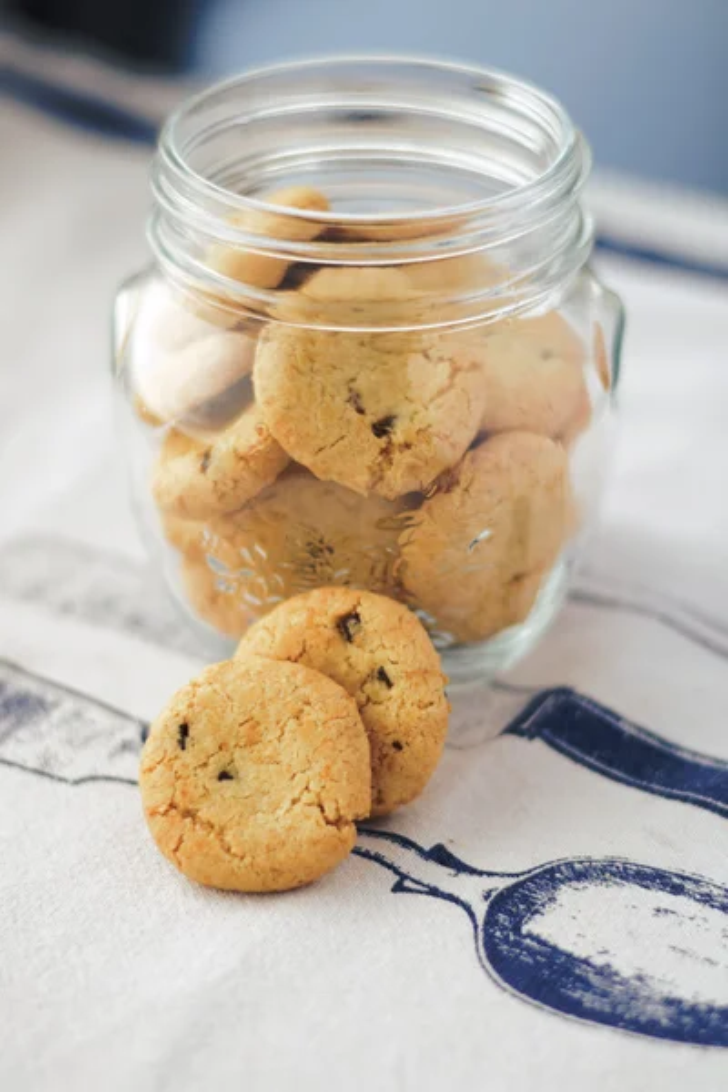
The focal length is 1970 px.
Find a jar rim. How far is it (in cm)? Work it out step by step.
Position in the image: (368, 141)
Endpoints: (153, 173), (579, 184)
Span in the image = sqrt((579 - 153)**2 + (184 - 173)**2) = 426 px
Actual span ~ 9.2 cm
Depth = focal length * actual span / span in the image = 1970 * 9.2 / 426 = 42.5 cm
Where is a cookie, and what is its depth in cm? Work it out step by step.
Position in the image: (255, 776)
Endpoints: (193, 878), (319, 674)
Span in the image = sqrt((319 - 193)**2 + (878 - 674)**2) = 240 px
Actual span ~ 4.4 cm
Depth = focal length * actual span / span in the image = 1970 * 4.4 / 240 = 36.1 cm
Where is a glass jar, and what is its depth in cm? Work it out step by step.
Position in the image: (372, 353)
Endpoints: (355, 59), (454, 676)
Span in the image = sqrt((454 - 355)**2 + (676 - 59)**2) = 625 px
Actual span ~ 12.5 cm
Depth = focal length * actual span / span in the image = 1970 * 12.5 / 625 = 39.4 cm
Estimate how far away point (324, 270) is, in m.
0.379
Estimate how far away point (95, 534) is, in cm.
48.1
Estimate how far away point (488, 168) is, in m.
0.437
